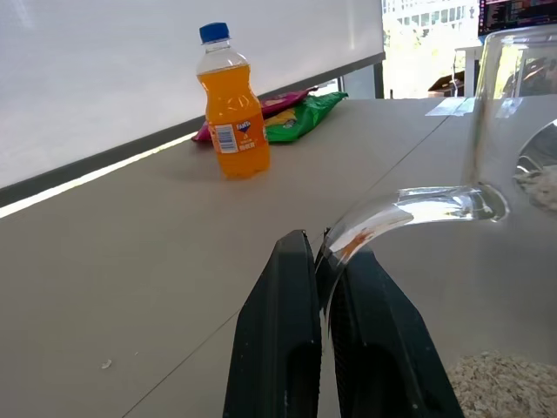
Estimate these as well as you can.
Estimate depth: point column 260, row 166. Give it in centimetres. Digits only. 41
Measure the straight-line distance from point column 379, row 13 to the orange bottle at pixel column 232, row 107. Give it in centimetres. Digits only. 107
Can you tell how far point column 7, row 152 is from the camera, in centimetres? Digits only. 55
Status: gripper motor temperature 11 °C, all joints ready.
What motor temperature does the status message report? It reports a gripper motor temperature of 11 °C.
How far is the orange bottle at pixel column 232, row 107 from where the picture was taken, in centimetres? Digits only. 37
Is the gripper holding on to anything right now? Yes, its fingers are closed around the clear handle of a transparent container.
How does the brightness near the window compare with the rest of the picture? The window area is very bright and washed out, while the tabletop is more evenly and softly lit.
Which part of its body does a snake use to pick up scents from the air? A snake gathers scent particles with its tongue and passes them to an organ in the roof of its mouth.
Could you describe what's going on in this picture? A black two-fingered gripper reaches over a grey tabletop, with a clear handled container and some pale grains close by on the right. Further back stand a bottle of orange drink with a blue cap and a couple of shiny packets, one green and one pinkish. Behind them is a pale, glossy panel, and a bright window shows at the upper right.
